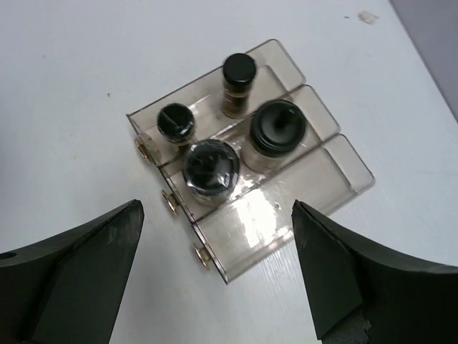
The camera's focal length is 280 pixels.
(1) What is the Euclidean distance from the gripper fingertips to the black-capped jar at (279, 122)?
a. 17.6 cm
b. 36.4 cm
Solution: a
